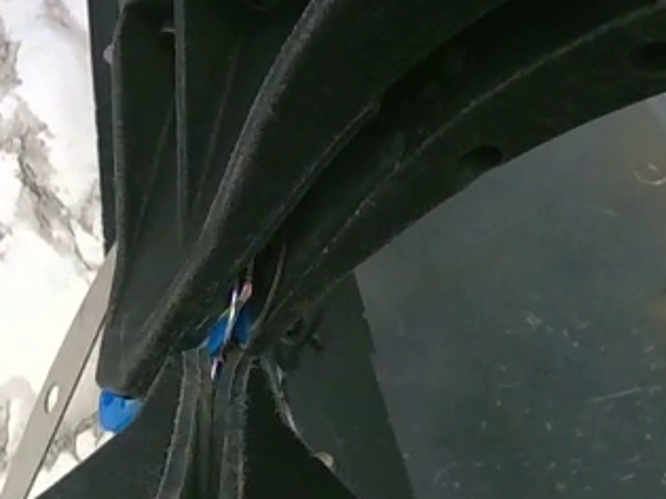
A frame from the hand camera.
Question: How much distance separates the camera from the spot at [434, 5]?
Answer: 113 millimeters

Question: What is the true 3D distance from the spot at [303, 426] to the spot at [588, 157]?
Answer: 385 millimeters

Question: Depth check: which is nearer the camera, the spot at [299, 313] or the spot at [303, 426]?
Answer: the spot at [299, 313]

Question: i need the depth for the spot at [392, 419]
Answer: 474 millimeters

Question: Please compute the straight-line distance between the spot at [299, 313] and the spot at [392, 419].
Answer: 330 millimeters

Question: How far into the scene is the spot at [588, 157], counting from the camera?
Answer: 708 millimeters

Question: depth of the spot at [516, 96]
Answer: 130 millimeters

